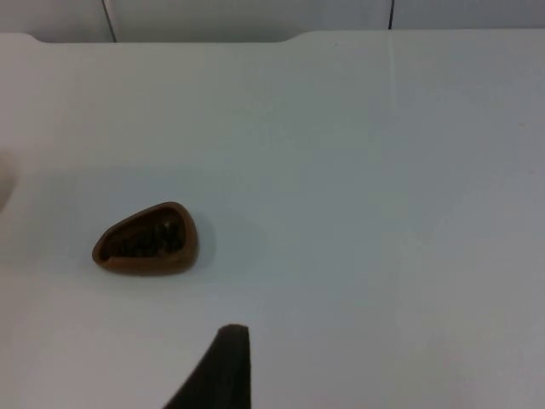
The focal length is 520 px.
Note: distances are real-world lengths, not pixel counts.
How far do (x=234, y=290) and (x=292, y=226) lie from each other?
0.292 ft

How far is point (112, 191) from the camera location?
54.9cm

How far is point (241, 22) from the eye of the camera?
28.94 inches

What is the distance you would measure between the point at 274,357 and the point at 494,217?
0.824ft

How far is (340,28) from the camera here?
0.732 meters

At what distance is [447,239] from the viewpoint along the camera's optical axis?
48.5cm

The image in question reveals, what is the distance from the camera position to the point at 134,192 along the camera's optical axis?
547mm

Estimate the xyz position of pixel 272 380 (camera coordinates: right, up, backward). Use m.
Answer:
(0.001, -0.125, -0.405)

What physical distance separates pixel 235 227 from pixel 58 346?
18.6cm

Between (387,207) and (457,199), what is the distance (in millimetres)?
70

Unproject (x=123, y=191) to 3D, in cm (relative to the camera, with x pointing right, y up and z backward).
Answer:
(-15.5, 3.0, -54.8)

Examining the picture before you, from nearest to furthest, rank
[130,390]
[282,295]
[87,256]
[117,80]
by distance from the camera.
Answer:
[130,390], [282,295], [87,256], [117,80]

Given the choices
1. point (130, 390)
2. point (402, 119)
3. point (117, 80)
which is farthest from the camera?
point (117, 80)

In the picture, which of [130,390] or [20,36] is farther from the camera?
[20,36]

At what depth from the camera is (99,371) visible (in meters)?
0.419

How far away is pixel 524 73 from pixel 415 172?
22.9 centimetres

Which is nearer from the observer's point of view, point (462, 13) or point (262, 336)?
point (262, 336)

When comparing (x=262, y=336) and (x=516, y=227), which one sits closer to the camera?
(x=262, y=336)

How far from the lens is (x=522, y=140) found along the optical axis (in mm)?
566

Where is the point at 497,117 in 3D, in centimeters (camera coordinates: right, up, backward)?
(25.6, 11.6, -59.2)

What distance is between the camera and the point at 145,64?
701mm

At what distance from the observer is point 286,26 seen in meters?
0.735

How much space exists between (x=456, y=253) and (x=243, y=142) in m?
0.259
